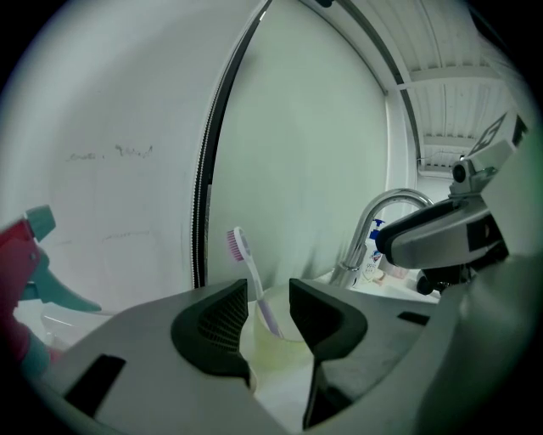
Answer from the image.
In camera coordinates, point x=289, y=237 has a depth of 412 mm.
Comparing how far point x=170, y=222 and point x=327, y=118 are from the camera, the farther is point x=327, y=118.
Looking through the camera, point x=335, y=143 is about 475 mm away.
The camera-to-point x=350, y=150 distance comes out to 555 mm.
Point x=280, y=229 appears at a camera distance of 389 mm.
